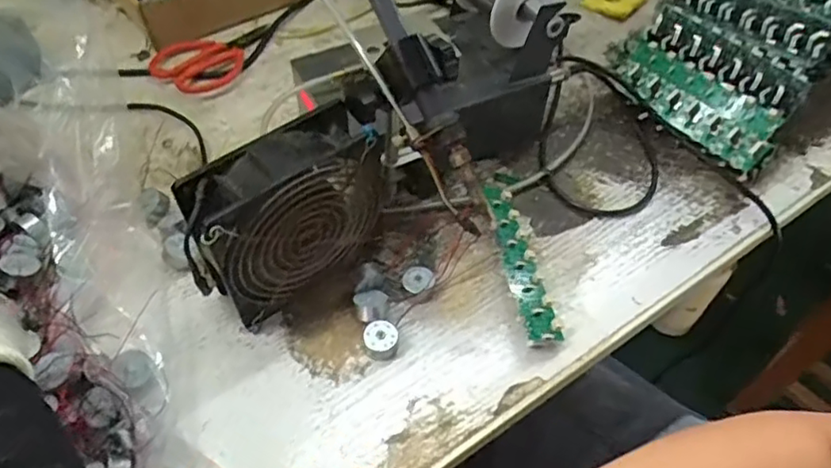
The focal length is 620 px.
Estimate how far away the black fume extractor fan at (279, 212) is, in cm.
41.1
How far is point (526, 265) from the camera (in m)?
0.452
